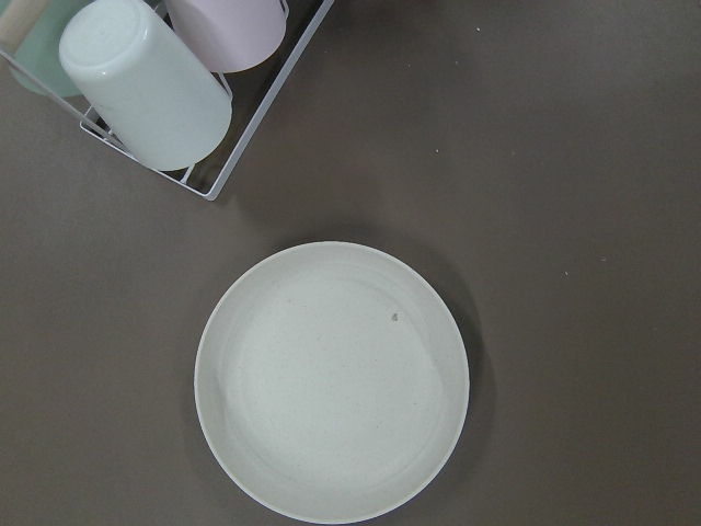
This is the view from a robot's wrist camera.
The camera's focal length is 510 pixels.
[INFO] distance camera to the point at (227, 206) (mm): 419
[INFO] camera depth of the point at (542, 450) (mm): 371
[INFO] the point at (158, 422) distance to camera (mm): 398
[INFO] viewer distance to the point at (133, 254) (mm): 419
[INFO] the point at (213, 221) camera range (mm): 418
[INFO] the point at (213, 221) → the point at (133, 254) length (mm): 71
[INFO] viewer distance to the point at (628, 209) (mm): 391
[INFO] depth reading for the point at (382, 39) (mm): 428
